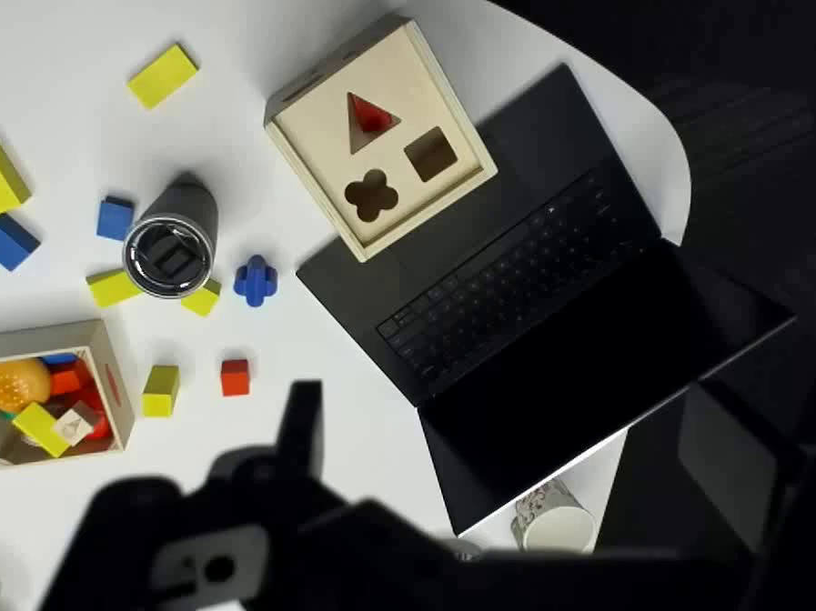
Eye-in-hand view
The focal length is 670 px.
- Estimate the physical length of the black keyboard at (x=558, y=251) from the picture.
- 28.7 cm.
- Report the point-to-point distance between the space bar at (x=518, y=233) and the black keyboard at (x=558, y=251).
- 5.3 cm.
